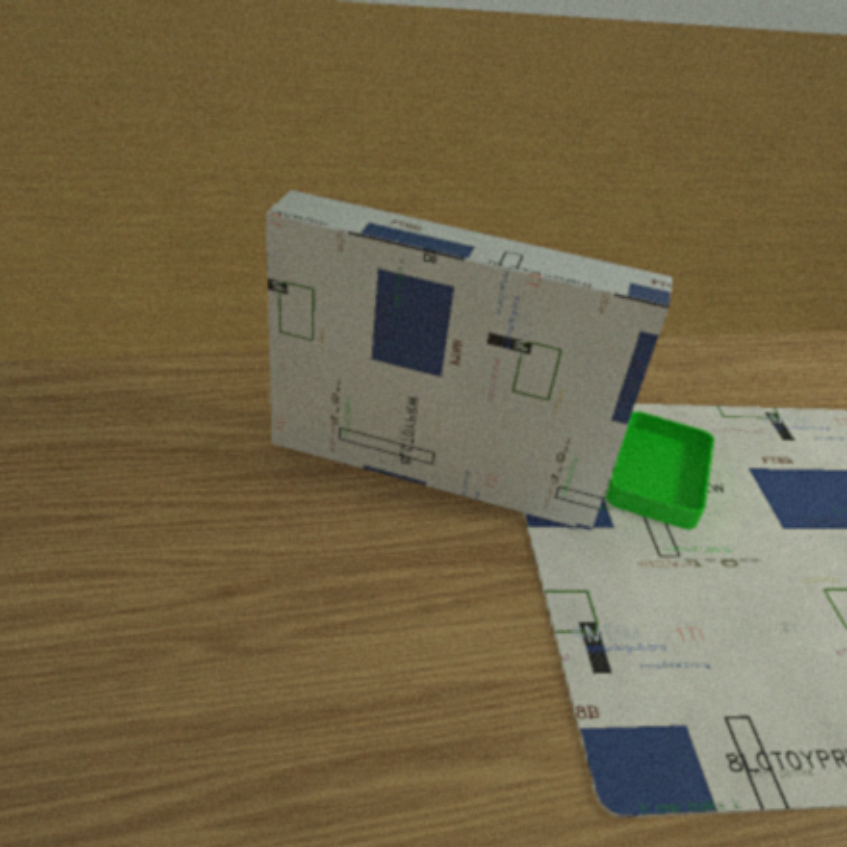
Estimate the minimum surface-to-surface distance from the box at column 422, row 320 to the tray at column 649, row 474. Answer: about 6 millimeters
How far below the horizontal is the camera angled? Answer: about 39 deg
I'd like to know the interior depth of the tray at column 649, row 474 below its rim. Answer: about 14 millimeters
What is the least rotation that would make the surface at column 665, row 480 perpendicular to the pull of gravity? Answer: about 0 deg
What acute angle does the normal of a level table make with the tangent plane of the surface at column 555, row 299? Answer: about 0 deg
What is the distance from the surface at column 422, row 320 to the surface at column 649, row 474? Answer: about 211 millimeters
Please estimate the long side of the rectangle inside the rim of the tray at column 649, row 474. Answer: about 88 millimeters
